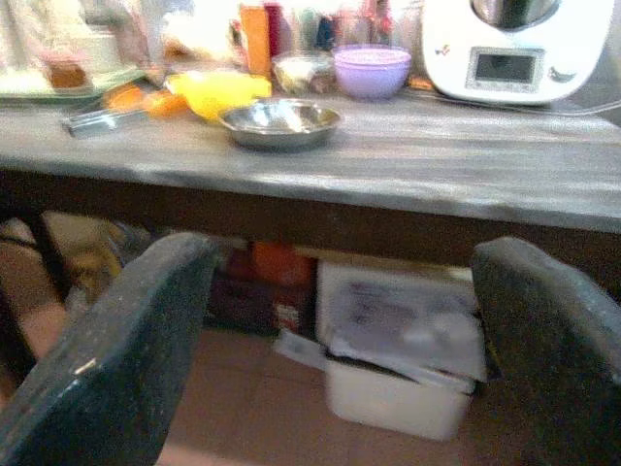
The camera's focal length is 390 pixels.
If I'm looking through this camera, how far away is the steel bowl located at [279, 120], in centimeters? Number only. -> 53.9
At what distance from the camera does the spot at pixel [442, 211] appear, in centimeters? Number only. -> 35.8
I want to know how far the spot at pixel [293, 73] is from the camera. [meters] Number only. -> 0.721
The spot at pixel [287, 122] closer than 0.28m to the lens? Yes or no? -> no
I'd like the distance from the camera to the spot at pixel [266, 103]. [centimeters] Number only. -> 54.4
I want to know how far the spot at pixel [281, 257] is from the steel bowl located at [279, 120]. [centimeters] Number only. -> 53.3
